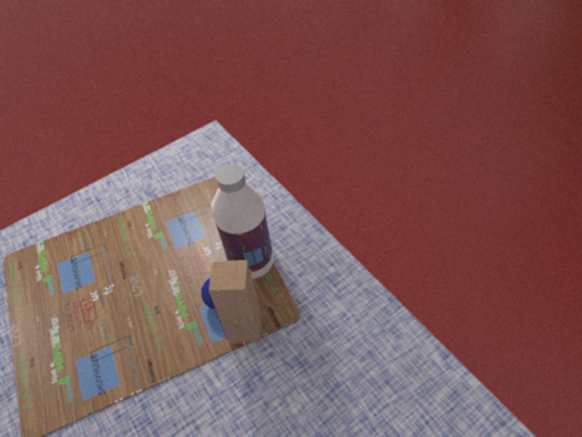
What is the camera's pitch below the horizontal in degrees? 51
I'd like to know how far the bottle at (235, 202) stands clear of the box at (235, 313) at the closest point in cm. 5.1
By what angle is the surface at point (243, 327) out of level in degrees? 90
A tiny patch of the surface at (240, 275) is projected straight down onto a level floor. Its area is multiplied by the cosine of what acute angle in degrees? 1
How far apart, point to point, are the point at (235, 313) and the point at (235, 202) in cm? 11.6
